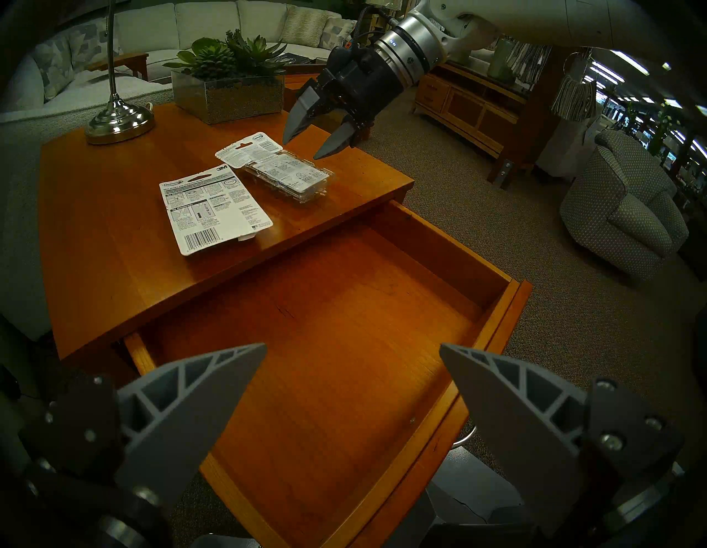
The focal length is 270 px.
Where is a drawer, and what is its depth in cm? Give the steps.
Pixel: (433, 92)
Opposite edges: (426, 106), (436, 79)
Apparent size = sqrt((436 - 426)^2 + (106 - 79)^2) = 29 px
Actual size: about 32.0 cm
Distance from the camera = focal length * actual size / apparent size = 270 * 32.0 / 29 = 297.9 cm
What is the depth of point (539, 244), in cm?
165.0
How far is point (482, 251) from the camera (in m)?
1.476
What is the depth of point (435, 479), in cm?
60.4
